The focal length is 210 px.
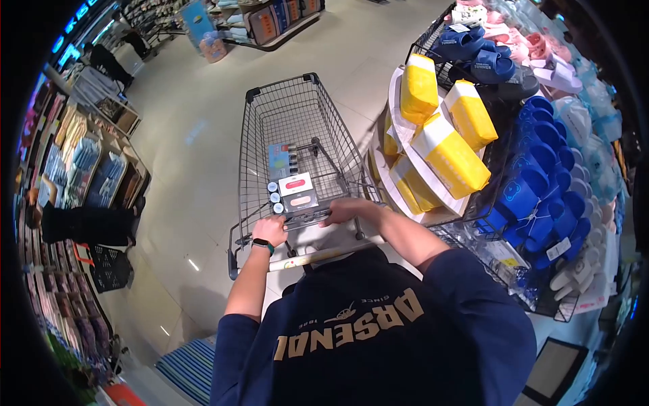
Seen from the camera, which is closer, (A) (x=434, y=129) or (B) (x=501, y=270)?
(A) (x=434, y=129)

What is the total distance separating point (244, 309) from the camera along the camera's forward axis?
1.121 feet

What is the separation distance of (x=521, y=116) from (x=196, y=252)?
1997mm

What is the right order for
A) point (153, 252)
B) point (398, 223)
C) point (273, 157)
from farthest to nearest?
point (153, 252) > point (273, 157) > point (398, 223)

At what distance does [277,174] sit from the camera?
3.411 feet

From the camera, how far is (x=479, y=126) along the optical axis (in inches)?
17.22

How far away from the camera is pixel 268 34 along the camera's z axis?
1569 mm

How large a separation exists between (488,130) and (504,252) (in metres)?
0.34

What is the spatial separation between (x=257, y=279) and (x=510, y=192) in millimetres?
611

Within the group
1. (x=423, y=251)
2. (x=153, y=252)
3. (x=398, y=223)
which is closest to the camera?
(x=423, y=251)

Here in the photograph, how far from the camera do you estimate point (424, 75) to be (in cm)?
47.2

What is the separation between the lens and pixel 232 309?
0.34m

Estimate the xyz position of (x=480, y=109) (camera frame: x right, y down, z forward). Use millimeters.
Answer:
(426, -273, 440)

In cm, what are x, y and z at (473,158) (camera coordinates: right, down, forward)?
(34.7, -11.3, 41.8)

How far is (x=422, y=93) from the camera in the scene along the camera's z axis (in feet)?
1.50

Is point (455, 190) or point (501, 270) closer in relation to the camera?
point (455, 190)

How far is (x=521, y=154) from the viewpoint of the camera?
34.2 cm

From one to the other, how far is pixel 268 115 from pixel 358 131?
79.5 cm

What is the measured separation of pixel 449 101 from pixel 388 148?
33.0cm

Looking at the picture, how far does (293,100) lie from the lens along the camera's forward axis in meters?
0.99

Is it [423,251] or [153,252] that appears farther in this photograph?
[153,252]

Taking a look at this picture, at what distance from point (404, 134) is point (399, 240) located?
30.2 cm

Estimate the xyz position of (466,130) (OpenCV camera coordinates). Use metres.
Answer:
(0.380, -0.210, 0.474)
